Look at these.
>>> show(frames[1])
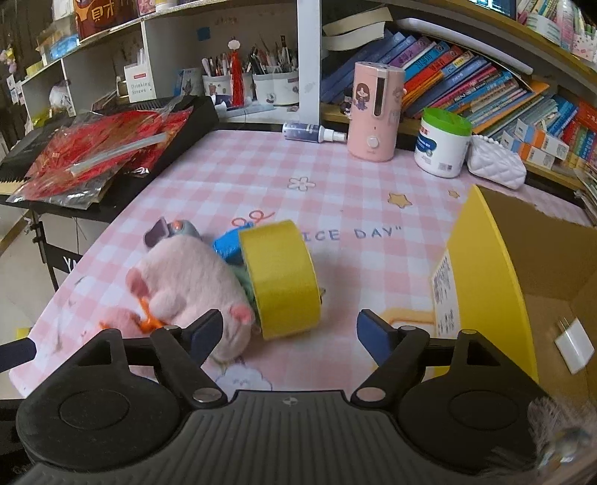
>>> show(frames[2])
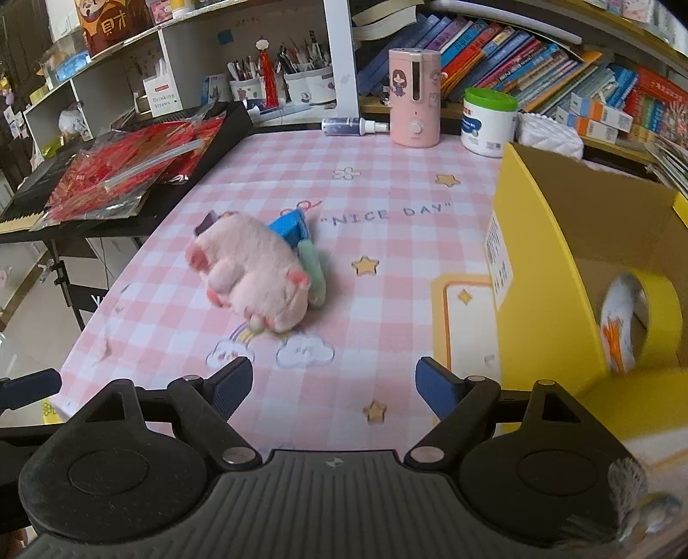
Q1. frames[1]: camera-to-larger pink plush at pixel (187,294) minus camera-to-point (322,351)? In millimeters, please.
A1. My estimate is -32 mm.

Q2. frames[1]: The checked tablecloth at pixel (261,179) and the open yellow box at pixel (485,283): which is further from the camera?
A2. The checked tablecloth is deeper.

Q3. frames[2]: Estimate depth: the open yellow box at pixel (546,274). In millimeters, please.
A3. That's 155 mm.

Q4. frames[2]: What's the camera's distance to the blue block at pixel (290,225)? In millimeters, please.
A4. About 319 mm from the camera.

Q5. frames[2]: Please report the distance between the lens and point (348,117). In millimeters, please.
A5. 540 mm from the camera.

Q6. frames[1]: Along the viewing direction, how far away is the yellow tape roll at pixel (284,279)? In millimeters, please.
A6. Looks like 182 mm.

